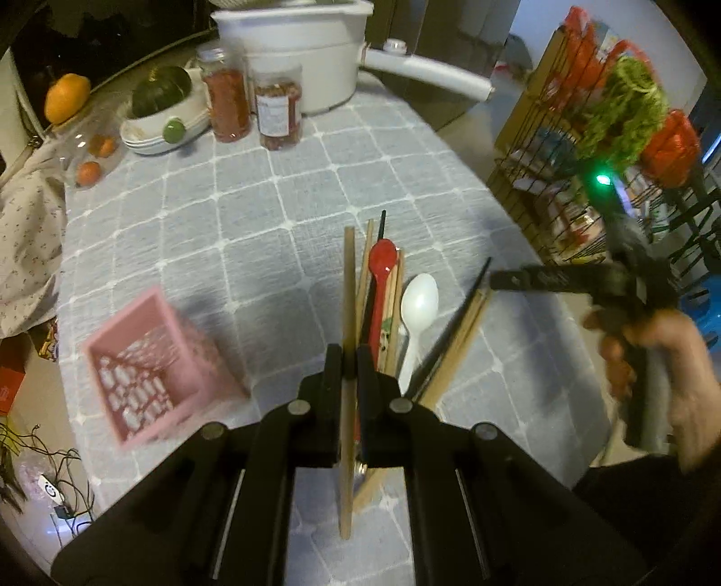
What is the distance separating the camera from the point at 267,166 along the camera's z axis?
1.024 ft

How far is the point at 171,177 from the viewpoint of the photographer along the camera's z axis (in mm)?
293

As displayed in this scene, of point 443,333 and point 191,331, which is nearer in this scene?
point 191,331

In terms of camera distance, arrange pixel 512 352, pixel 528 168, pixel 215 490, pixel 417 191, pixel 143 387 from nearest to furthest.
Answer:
pixel 215 490
pixel 143 387
pixel 512 352
pixel 417 191
pixel 528 168

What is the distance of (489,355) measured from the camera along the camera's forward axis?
0.773ft

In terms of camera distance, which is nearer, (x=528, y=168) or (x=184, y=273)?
(x=184, y=273)

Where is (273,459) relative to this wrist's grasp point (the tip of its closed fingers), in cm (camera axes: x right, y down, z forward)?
(-1.8, 0.9, -7.4)

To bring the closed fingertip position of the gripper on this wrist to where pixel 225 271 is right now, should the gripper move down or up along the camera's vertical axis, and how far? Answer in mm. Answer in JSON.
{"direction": "up", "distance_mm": 47}

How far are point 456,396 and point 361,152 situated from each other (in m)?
0.306

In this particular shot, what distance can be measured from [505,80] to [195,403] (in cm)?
251.1

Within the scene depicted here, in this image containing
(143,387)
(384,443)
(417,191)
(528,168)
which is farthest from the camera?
(528,168)

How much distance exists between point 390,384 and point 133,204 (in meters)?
0.369

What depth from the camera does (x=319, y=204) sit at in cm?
29.3

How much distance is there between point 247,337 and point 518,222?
1.866ft

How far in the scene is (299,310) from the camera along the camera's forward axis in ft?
0.793

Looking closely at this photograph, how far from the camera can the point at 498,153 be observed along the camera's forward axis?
2.966ft

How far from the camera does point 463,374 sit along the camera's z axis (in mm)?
227

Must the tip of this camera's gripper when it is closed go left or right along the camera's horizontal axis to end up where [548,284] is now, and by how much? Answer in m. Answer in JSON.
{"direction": "right", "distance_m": 0.134}

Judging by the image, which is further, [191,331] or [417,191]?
[417,191]

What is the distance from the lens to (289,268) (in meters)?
0.258

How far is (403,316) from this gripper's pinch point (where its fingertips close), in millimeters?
119

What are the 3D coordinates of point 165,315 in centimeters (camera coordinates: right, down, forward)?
(-10.2, 1.8, 12.9)

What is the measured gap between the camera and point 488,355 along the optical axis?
23.5 centimetres

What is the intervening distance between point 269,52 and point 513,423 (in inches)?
19.27

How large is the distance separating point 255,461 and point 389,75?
25.37 inches

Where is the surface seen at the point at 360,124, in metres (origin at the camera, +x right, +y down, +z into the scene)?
(0.018, -0.234, 0.361)

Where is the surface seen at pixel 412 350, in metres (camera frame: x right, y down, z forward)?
(0.055, 0.057, 0.228)
